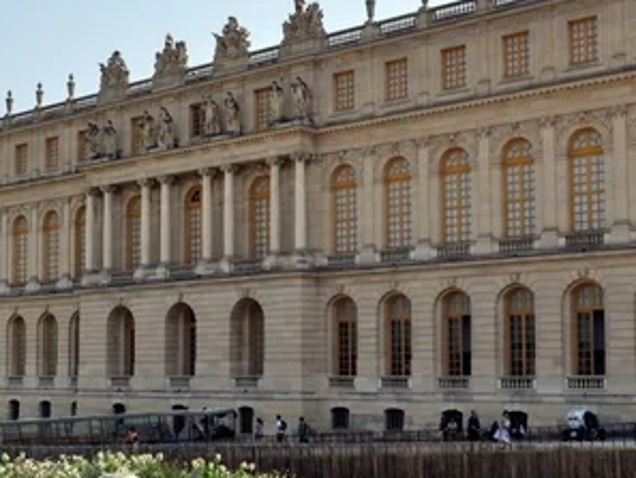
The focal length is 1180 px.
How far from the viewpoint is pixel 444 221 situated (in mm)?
54884

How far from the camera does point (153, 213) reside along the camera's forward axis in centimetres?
6615

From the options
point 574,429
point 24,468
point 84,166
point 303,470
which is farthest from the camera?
point 84,166

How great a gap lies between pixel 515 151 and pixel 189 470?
2483cm

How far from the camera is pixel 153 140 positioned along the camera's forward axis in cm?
6593

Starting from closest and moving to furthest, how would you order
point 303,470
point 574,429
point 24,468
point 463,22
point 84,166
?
point 24,468 < point 303,470 < point 574,429 < point 463,22 < point 84,166

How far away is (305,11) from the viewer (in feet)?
198

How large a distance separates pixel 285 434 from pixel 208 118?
17915 millimetres

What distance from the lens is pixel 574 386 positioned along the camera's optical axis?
49052mm

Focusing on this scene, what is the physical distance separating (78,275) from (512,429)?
32891 millimetres

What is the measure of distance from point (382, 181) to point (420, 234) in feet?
11.6

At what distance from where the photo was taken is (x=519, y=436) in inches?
1846

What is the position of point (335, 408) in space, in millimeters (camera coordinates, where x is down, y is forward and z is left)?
(8094, 56454, -819)

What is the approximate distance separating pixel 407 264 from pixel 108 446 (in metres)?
18.0

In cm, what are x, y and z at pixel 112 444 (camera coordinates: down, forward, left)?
(780, 4439, 780)

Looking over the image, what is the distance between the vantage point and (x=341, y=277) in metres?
57.4

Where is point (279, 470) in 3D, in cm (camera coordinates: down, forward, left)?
(693, 3523, 115)

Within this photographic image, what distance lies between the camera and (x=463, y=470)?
32.4 meters

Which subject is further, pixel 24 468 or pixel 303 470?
pixel 303 470

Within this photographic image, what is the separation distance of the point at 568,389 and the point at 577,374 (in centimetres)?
82

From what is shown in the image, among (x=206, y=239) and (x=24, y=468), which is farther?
(x=206, y=239)

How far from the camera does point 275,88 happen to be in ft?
196
